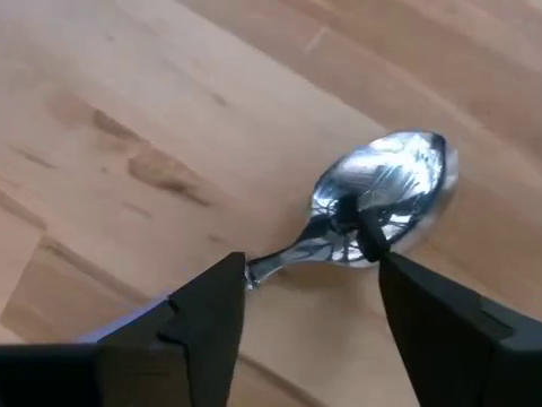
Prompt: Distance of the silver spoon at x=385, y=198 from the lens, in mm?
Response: 105

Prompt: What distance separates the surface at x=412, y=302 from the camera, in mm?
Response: 86

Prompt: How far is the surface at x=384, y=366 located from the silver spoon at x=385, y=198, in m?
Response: 0.057

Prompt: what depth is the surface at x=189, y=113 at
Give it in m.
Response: 0.121

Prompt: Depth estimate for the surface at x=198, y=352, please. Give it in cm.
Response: 6.3

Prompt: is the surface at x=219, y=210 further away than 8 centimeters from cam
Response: Yes

